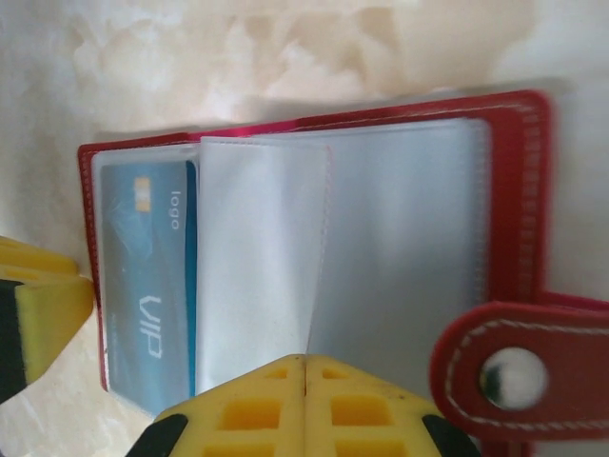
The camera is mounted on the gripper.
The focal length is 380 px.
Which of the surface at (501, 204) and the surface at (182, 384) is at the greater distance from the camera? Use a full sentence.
Comparing how far the surface at (501, 204) and the surface at (182, 384) are from the camera, the farther is the surface at (182, 384).

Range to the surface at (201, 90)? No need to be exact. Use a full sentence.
The surface at (201, 90) is at a depth of 122 millimetres.

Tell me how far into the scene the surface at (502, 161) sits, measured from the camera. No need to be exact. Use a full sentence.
In camera coordinates, the surface at (502, 161) has a depth of 79 millimetres.

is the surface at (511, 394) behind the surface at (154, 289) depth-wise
No.

